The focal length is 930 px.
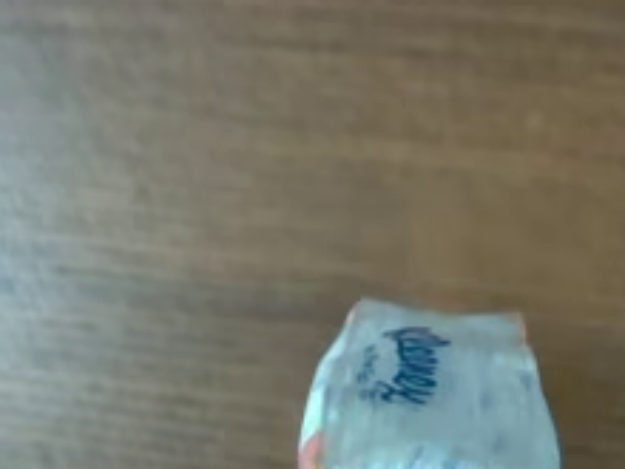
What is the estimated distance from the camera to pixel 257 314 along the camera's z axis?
0.539ft

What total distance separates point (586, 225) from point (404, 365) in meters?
0.071

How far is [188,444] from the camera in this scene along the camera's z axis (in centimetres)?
16.2

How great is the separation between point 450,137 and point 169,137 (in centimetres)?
5.1

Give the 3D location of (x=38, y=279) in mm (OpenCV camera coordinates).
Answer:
(-49, 9, 172)

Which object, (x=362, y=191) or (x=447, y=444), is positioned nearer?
(x=447, y=444)

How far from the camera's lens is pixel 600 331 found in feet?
0.507

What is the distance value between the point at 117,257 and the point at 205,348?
0.023 m

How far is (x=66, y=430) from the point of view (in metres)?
0.166

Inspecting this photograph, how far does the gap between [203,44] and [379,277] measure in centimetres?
5.4

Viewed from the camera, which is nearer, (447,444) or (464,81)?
(447,444)

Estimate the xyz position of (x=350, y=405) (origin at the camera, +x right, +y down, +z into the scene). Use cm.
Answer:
(0.4, 1.8, 9.3)

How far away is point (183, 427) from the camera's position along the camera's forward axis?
16.3cm

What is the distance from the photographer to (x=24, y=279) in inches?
6.78

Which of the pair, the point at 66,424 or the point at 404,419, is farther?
the point at 66,424

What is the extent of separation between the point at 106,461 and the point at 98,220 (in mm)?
43

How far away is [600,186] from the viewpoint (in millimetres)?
159

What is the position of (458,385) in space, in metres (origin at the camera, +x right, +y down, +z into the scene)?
(0.016, 0.016, 0.097)

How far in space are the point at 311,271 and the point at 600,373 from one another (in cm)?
5.4

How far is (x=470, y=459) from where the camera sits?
0.284 ft

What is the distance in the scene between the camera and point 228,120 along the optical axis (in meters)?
0.171
